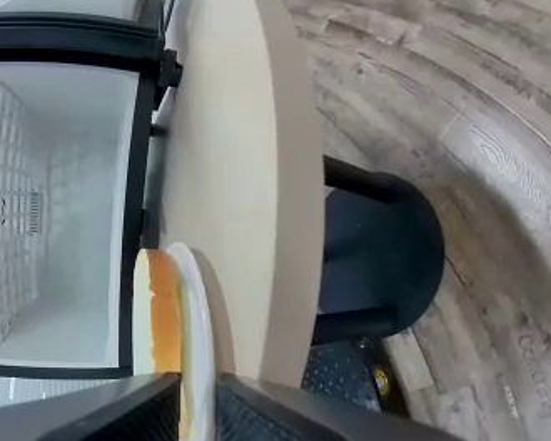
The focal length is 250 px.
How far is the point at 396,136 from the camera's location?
33.36 inches

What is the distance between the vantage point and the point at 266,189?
100 millimetres

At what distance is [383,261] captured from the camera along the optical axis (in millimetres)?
824

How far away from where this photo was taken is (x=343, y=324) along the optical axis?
0.62 m

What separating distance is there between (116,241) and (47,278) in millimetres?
258

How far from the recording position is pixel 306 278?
0.10 m

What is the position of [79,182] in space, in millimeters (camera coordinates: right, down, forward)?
(-348, -80, 369)

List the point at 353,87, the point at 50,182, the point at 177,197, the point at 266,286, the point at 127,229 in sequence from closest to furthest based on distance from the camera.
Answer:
the point at 266,286 → the point at 177,197 → the point at 127,229 → the point at 50,182 → the point at 353,87

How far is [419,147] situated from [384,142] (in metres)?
0.13

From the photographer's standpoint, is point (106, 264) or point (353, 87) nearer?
point (106, 264)

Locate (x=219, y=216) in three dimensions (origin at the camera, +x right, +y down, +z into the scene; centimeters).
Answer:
(-3.1, -0.3, 14.0)

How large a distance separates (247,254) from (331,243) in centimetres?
93.3

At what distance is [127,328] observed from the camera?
0.26 metres

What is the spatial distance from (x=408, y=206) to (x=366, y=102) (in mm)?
428

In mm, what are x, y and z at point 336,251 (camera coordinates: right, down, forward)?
(235, 115, 992)

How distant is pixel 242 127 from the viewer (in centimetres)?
13.3

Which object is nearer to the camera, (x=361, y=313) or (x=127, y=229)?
(x=127, y=229)

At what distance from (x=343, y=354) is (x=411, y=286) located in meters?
0.28

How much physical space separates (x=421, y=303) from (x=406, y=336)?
0.384ft

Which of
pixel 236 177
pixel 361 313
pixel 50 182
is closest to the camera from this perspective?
pixel 236 177

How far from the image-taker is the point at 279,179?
9.6cm

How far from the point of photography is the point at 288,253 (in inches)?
3.70

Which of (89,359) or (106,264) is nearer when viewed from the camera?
(89,359)
